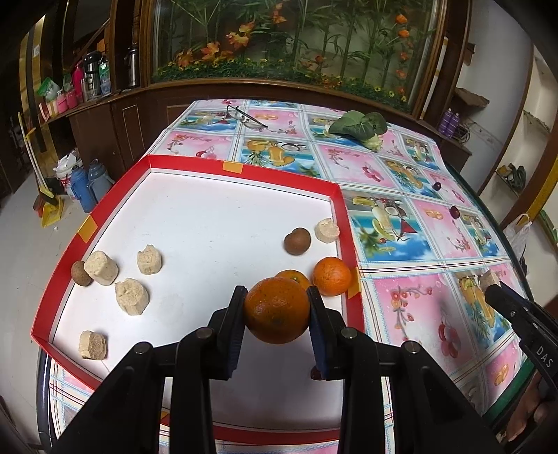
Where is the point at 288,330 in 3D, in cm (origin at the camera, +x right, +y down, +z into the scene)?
(0.6, 4.4, 9.4)

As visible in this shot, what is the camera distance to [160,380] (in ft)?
0.200

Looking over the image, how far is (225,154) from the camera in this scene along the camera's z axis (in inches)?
12.35

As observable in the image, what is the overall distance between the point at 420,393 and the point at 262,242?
17.3cm

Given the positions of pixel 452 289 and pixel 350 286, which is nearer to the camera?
pixel 350 286

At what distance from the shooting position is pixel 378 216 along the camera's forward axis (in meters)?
0.262

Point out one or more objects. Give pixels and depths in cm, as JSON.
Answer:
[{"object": "orange", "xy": [276, 309], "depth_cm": 9.4}, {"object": "red-rimmed tray", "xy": [195, 166], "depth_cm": 24.2}]

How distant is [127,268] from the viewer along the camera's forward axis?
0.154 m

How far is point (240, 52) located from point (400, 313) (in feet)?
4.302

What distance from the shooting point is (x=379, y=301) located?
0.591 ft

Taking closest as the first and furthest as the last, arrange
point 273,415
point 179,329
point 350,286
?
point 273,415, point 179,329, point 350,286

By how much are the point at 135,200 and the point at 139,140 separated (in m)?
1.243

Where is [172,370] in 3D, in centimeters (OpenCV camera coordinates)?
(-4.0, 5.1, 6.4)

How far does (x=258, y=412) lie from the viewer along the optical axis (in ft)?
0.346

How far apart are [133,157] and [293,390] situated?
1.494 m

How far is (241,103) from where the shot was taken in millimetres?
463

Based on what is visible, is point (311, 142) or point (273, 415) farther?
point (311, 142)

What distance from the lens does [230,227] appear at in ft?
0.673
